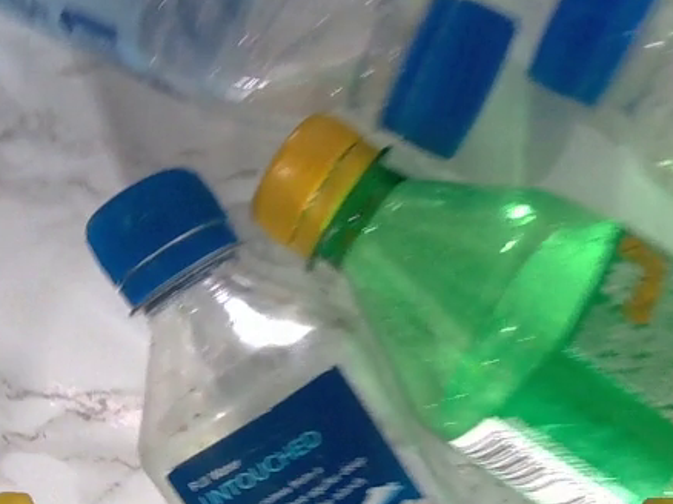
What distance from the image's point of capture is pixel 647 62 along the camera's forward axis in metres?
0.14

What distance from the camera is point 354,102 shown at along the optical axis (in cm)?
16.3

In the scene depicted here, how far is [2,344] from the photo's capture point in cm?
17.2

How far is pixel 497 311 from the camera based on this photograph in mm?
108

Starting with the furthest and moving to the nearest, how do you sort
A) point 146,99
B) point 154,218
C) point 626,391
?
1. point 146,99
2. point 154,218
3. point 626,391

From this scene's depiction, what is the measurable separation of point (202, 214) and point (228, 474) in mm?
54

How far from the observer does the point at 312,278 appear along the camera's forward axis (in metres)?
0.14

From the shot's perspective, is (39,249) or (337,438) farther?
(39,249)

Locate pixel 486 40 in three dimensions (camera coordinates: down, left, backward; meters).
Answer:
(-0.041, -0.029, -0.121)

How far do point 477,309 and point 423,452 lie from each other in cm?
3.0

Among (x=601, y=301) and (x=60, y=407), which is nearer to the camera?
(x=601, y=301)

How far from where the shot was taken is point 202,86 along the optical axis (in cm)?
16.5

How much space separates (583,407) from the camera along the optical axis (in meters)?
0.10

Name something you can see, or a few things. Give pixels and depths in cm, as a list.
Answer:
- yellow cap [311,183]: 12.2 cm

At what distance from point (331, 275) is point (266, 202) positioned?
0.088 ft

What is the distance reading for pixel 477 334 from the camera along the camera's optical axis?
0.359 feet

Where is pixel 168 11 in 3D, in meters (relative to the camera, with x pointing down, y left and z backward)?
(-0.046, 0.032, -0.118)

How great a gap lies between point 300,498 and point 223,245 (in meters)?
0.06
